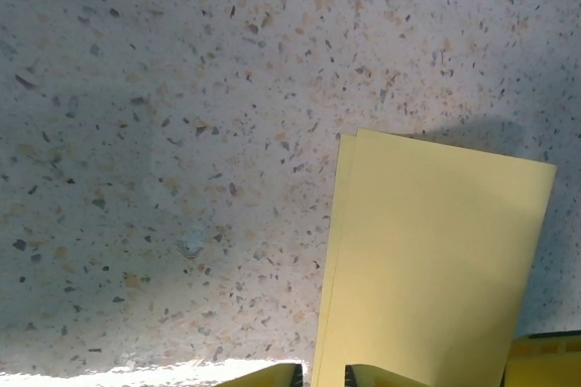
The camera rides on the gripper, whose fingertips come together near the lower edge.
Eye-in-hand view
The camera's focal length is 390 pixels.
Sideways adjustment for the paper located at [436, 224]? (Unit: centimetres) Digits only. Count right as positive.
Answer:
4.2
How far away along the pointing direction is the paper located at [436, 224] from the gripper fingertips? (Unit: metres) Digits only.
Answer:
0.070
